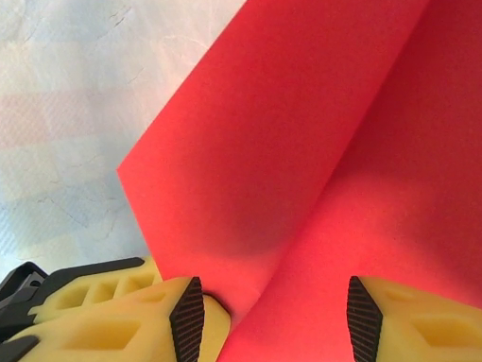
1. I need the approach-axis distance from the fingertips to the red sheet at (448, 198).
0.010 m.
2. What left-right and up-down translation of the end effector aligns it with the red sheet at (448, 198), leaving depth alone?
A) left 0.043 m and up 0.022 m B) right 0.043 m and down 0.022 m C) left 0.043 m and down 0.022 m D) right 0.043 m and up 0.022 m
D
